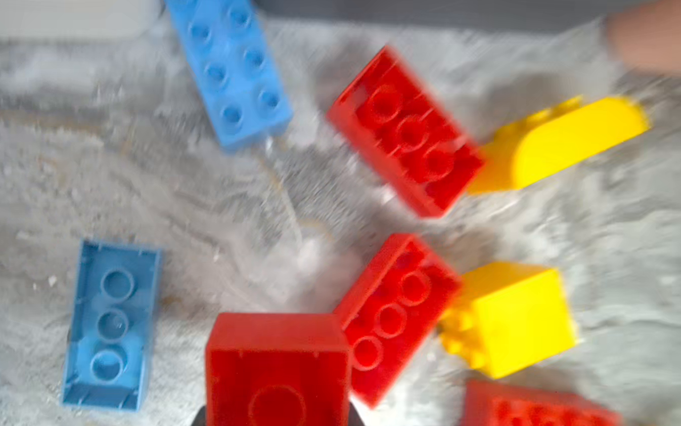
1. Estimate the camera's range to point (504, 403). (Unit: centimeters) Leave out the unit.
16.7
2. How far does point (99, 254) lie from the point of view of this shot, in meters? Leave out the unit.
0.123
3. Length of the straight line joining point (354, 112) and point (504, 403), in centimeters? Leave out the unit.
13.8
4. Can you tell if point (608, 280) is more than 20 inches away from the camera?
No.
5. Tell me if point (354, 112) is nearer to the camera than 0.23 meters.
Yes.
